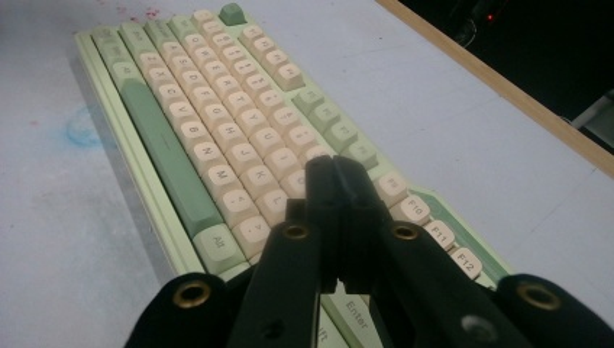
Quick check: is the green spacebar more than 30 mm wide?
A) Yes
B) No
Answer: B)
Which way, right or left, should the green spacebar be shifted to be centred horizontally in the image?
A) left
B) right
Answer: B)
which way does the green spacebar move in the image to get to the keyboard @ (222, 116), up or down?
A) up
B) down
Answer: A)
